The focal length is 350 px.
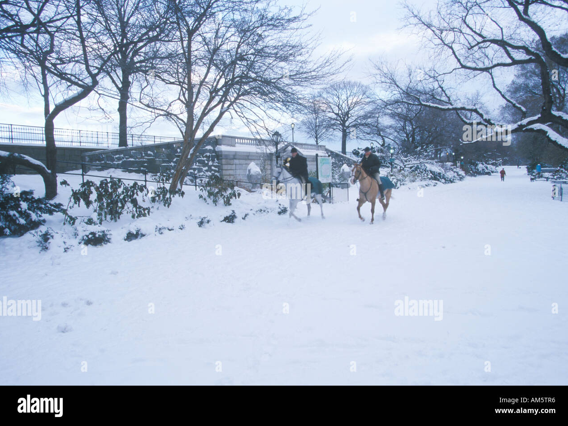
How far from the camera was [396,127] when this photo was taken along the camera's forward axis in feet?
153

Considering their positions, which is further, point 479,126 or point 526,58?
point 479,126

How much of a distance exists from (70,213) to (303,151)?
732 inches

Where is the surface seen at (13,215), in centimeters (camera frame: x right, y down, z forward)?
(-593, 6, 761)

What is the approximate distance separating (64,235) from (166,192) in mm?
3707

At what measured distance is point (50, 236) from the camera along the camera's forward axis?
25.1 ft

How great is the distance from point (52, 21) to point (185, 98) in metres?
5.55

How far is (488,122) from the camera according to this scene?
73.2 ft

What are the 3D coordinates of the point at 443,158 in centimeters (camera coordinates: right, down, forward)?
(2283, -790, 4943)

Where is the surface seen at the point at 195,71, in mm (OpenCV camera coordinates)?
(-3122, -4983, 12184)

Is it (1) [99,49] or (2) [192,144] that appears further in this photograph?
(2) [192,144]

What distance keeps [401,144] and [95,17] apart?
39045mm

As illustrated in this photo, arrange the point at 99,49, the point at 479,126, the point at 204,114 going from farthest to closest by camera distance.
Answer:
the point at 479,126, the point at 204,114, the point at 99,49

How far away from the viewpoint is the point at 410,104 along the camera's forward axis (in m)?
22.5

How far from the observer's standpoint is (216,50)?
11.5 meters

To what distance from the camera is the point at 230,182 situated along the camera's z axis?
13.8 meters

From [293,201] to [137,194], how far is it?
194 inches

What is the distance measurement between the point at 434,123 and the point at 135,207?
41.3 metres

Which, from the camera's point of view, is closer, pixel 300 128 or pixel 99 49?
pixel 99 49

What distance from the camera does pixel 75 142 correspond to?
2602 cm

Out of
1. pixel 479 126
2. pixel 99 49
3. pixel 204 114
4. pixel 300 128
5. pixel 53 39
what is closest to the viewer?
pixel 53 39

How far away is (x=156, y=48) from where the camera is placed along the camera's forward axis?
10.7 meters

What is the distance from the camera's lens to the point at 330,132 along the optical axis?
50.1m
